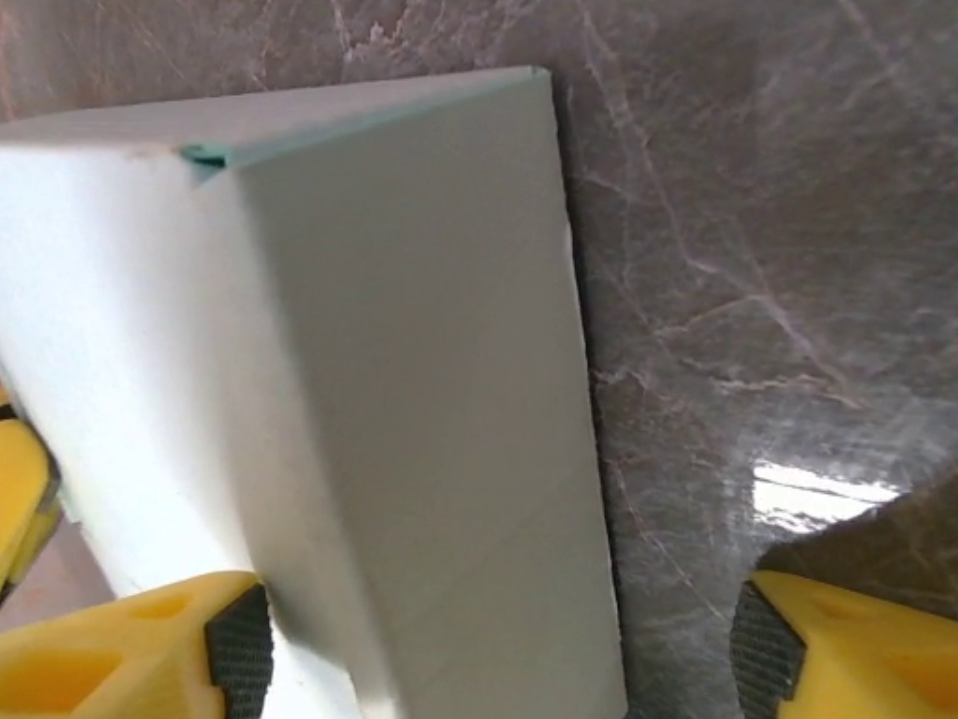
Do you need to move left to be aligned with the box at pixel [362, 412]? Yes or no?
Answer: yes
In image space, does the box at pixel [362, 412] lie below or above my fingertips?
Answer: above
